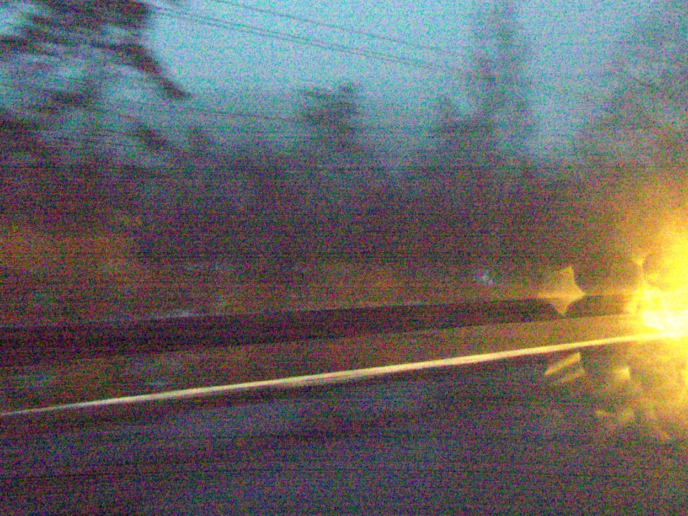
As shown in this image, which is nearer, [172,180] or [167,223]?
[172,180]

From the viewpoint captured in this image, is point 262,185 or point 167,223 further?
point 167,223

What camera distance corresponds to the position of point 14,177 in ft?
85.2

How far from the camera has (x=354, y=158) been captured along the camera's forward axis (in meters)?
30.8

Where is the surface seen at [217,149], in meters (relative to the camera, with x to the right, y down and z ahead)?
(-12.65, -10.43, 53.75)

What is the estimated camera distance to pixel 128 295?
19.6m

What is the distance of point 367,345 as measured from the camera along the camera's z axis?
21908mm

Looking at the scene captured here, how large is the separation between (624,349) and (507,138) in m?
29.7

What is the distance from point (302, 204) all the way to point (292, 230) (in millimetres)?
4004

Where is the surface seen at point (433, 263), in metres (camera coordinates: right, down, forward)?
(8.02, 0.46, 48.99)

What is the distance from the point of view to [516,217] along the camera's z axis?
3623cm

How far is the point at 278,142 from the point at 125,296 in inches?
547

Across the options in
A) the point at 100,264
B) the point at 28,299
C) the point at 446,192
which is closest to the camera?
the point at 100,264

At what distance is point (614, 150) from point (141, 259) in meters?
17.4

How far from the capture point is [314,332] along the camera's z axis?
5.77 metres

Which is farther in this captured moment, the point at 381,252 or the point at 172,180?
the point at 172,180

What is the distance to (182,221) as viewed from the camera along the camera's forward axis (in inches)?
2065

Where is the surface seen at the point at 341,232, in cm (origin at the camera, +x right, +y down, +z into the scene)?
(-16, -140, 3011)

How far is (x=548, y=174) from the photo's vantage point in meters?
34.4

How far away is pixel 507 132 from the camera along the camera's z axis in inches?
1402

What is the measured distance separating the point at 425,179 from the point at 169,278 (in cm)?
3523

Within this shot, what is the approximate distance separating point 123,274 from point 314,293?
698cm

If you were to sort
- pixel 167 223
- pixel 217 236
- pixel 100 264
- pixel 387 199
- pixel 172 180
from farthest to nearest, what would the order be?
1. pixel 217 236
2. pixel 167 223
3. pixel 172 180
4. pixel 387 199
5. pixel 100 264
